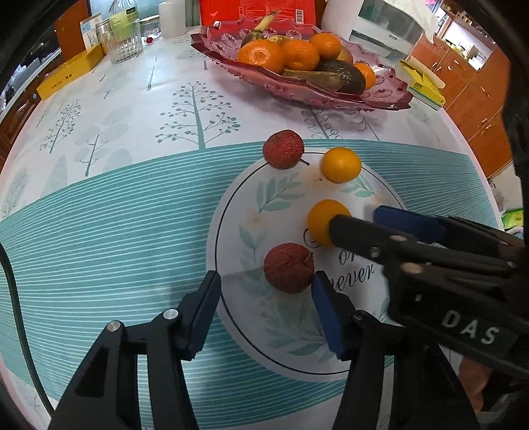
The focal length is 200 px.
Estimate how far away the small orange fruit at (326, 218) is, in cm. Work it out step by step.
Physical size ≈ 3.1 cm
Opposite edges: (315, 240), (336, 201)
Apparent size = √((336 - 315)² + (240 - 201)²) = 44 px
Distance = focal length × physical size / apparent size = 200 × 3.1 / 44 = 14.1 cm
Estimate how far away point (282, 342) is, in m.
0.12
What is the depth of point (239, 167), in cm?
16.6
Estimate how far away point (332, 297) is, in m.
0.09
